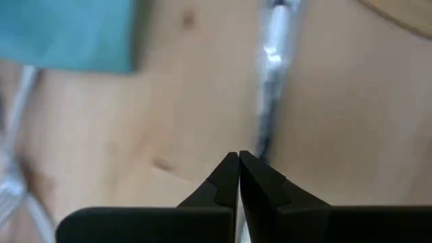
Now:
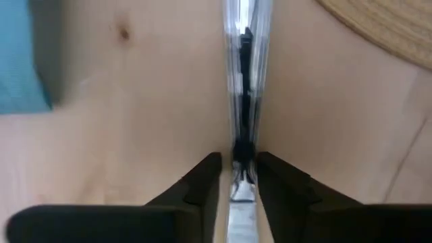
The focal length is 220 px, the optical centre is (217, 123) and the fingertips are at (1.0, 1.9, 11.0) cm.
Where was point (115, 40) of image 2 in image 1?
[180, 23]
